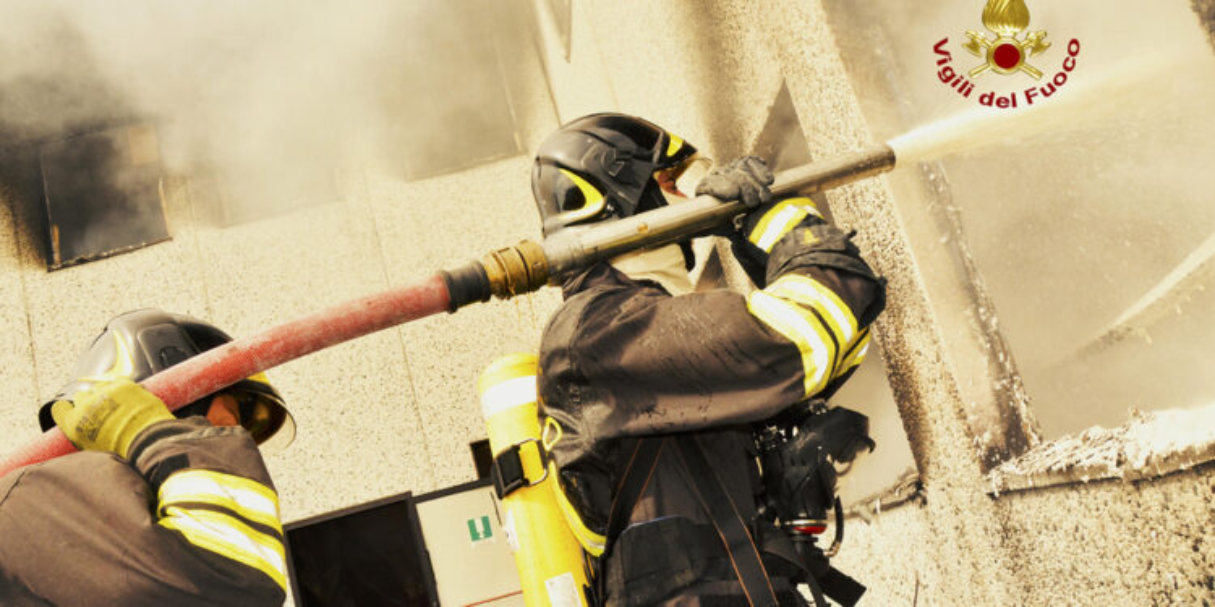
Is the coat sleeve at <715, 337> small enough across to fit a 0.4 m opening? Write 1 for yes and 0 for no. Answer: 1
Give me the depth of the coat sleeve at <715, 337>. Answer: approximately 1.42 m
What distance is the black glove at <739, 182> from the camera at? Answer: approximately 1.55 m
